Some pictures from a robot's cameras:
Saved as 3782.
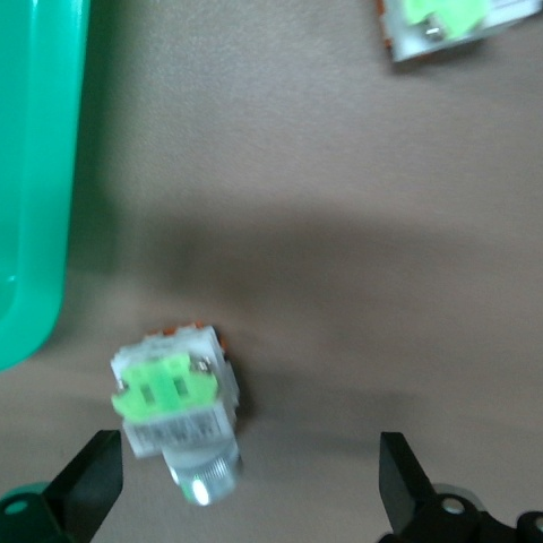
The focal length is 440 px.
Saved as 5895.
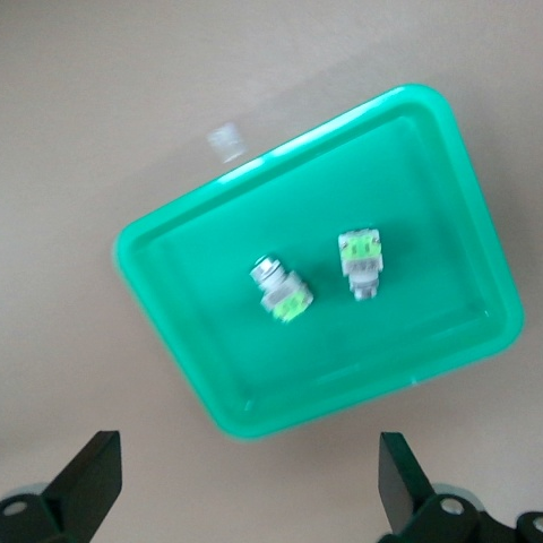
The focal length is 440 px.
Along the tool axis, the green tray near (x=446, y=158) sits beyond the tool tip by 216 millimetres.
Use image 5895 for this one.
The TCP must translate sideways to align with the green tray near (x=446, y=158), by 150 millimetres right.
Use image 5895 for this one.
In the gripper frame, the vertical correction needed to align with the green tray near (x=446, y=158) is 143 millimetres up.
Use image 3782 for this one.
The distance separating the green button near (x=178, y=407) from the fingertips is 32 millimetres.
